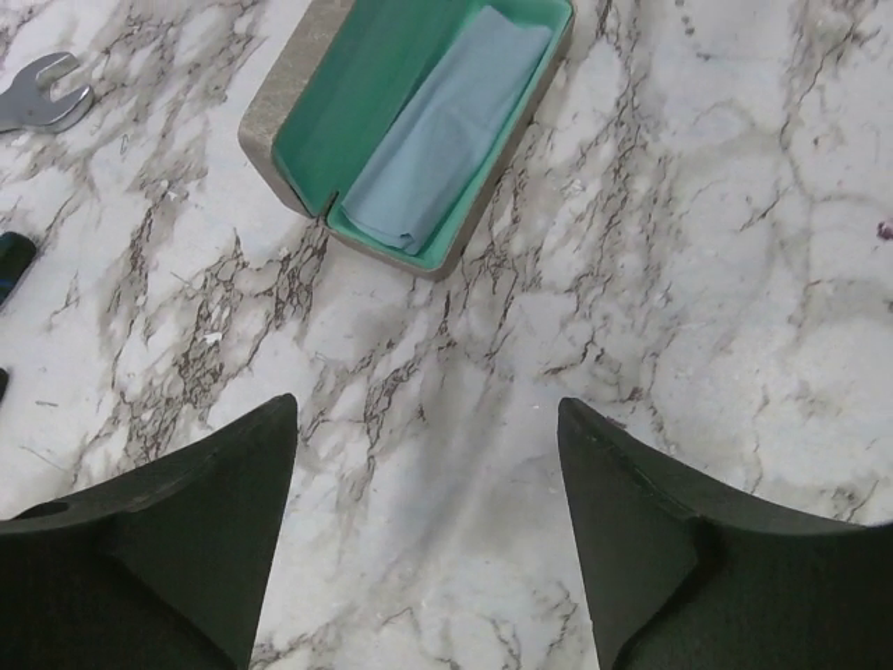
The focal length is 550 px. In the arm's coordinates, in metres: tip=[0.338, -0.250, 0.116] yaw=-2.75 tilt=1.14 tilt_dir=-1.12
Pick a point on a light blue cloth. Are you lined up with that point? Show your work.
Light blue cloth: pixel (438, 140)
Spot straight below the gripper: (467, 442)
Gap right in the picture ≈ -0.010 m
Gap up in the picture ≈ 0.145 m
Picture right, in the arm's axes = (cos(yaw), sin(yaw)) = (cos(-2.75), sin(-2.75)) = (-0.924, -0.382)
Picture up, in the arm's axes = (-sin(yaw), cos(yaw)) = (0.382, -0.924)
Move = gap right × picture right + gap up × picture up = -0.010 × (-0.924, -0.382) + 0.145 × (0.382, -0.924) = (0.065, -0.130) m
Goal = tip + move = (0.338, -0.250) + (0.065, -0.130) = (0.403, -0.380) m
Distance to move = √(0.065² + (-0.130)²) = 0.145 m
Lined up (within 0.02 m)? 0.145 ≥ 0.02, so no
